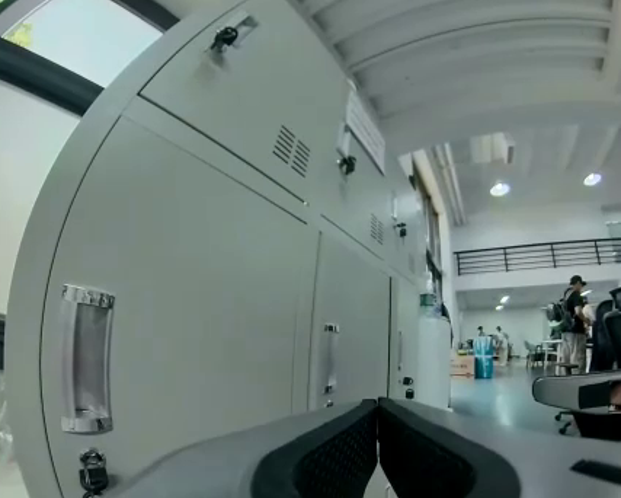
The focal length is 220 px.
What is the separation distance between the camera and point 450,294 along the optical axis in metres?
4.512

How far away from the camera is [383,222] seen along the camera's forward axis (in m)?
0.576

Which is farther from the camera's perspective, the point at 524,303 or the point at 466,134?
the point at 524,303

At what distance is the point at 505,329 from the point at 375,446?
611.0 cm

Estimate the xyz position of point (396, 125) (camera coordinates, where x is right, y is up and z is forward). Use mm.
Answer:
(620, 1001, 1587)

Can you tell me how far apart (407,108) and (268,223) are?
6.029 ft

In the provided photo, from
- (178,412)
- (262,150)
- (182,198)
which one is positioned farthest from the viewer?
(262,150)

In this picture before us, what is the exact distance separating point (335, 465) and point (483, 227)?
679.8cm

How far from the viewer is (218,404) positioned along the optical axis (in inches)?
7.42

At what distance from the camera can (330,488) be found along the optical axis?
52 millimetres

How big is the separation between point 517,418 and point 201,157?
9.524ft

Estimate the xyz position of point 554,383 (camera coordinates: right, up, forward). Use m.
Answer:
(0.195, -0.104, 0.086)

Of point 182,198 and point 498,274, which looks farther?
point 498,274

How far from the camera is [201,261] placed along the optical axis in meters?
0.218

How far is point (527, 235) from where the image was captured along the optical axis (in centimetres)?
407.0

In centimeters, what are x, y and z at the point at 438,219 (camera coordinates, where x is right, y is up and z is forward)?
(350.8, 96.1, 551.7)

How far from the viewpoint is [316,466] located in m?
0.052

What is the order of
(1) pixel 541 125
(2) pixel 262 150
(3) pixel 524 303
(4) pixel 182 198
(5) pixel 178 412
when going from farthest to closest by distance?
1. (3) pixel 524 303
2. (1) pixel 541 125
3. (2) pixel 262 150
4. (4) pixel 182 198
5. (5) pixel 178 412

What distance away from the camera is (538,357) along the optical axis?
9.237ft

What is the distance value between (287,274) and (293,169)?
15.9 centimetres

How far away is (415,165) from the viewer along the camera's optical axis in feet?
14.275

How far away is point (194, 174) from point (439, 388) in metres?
1.038
